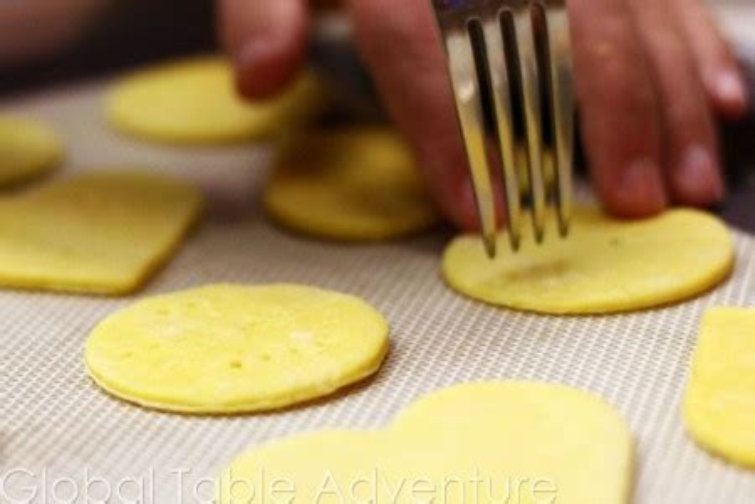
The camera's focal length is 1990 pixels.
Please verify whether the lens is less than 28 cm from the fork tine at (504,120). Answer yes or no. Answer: no
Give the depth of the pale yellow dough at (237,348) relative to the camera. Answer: about 37.2 cm
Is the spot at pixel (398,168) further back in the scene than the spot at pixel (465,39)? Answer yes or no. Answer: yes
